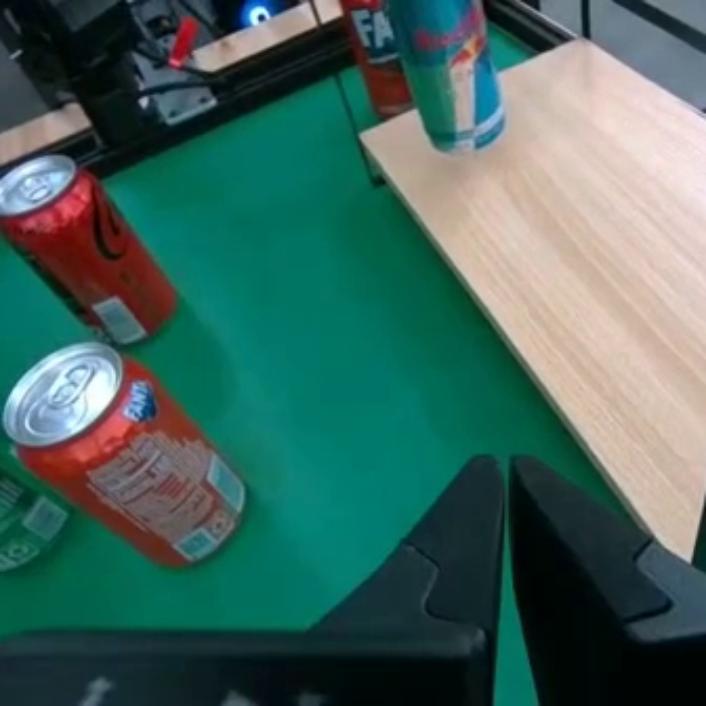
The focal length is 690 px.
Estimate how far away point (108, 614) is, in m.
0.360
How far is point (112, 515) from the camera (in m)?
0.310
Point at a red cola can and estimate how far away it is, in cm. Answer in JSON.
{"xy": [385, 82], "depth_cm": 55.9}
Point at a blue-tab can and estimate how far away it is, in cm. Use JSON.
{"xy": [450, 116], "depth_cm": 41.2}
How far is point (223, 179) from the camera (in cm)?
59.3
